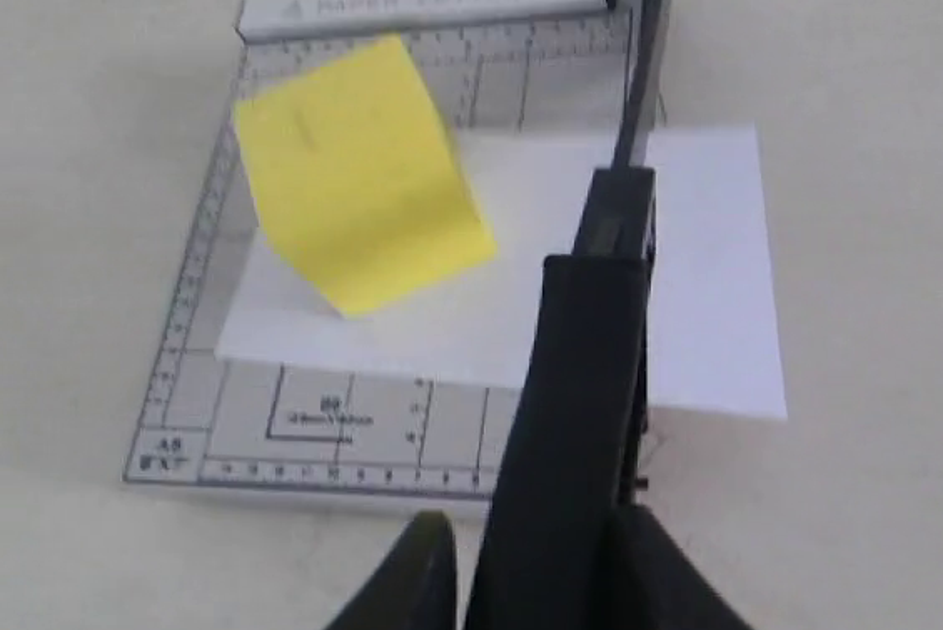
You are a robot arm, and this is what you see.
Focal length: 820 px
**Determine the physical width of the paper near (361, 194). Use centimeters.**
6.1

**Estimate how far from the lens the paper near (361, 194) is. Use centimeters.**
24.0

